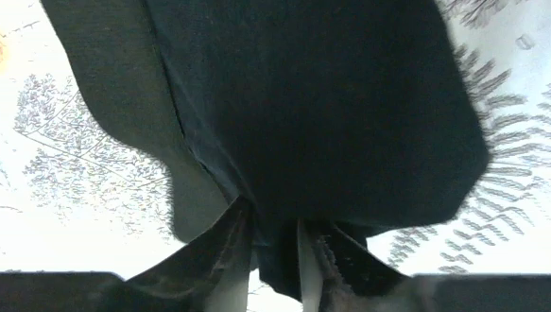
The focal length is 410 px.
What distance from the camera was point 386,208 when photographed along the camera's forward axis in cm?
12.0

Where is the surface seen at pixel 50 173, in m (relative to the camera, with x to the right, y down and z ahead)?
(-0.129, 0.010, 0.235)

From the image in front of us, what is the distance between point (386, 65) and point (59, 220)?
0.213m

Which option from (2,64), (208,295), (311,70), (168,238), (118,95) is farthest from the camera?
(2,64)

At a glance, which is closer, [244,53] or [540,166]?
[244,53]

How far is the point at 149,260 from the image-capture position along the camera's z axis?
0.702ft

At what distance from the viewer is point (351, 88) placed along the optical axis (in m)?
0.105

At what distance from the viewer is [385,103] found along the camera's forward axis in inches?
4.22

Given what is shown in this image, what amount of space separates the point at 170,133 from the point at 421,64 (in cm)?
8.1

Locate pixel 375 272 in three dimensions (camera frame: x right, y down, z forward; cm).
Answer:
(1.9, 2.3, 7.9)

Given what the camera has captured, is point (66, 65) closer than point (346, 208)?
No

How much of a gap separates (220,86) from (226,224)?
0.123ft

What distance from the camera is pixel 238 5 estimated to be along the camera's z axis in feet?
0.323

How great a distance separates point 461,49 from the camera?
143mm

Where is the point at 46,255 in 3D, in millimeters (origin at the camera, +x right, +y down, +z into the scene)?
(-138, 60, 247)

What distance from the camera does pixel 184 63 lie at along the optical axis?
0.112 m

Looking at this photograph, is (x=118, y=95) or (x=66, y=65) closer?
(x=118, y=95)

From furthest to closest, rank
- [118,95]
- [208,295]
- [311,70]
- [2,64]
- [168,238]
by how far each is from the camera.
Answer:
[2,64] > [168,238] > [118,95] > [311,70] > [208,295]

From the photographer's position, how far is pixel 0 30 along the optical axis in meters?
0.235

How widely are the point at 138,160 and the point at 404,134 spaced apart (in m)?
0.142

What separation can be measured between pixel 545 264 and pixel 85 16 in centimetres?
16.8

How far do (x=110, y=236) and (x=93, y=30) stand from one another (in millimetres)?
139

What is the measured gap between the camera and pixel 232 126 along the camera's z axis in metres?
0.114
